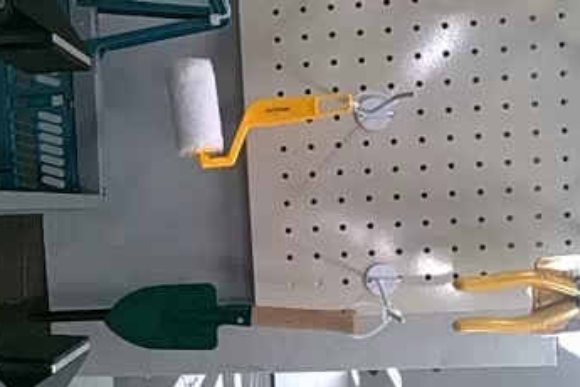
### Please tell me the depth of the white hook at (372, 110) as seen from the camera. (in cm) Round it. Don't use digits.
Thirty-eight centimetres

